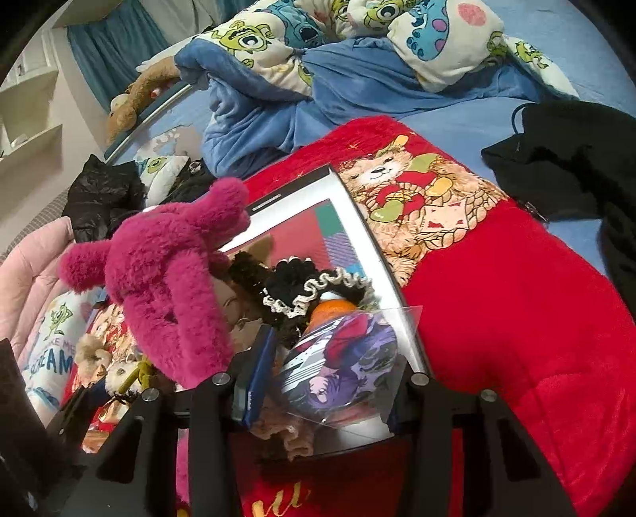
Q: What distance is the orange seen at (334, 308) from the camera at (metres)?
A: ~0.138 m
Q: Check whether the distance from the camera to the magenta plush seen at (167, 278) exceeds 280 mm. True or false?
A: false
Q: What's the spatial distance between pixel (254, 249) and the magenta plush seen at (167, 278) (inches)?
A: ~7.3 in
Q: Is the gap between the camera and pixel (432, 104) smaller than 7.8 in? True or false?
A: false
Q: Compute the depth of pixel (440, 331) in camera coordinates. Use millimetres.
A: ~140 mm
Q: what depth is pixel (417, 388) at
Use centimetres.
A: ~7.3 cm
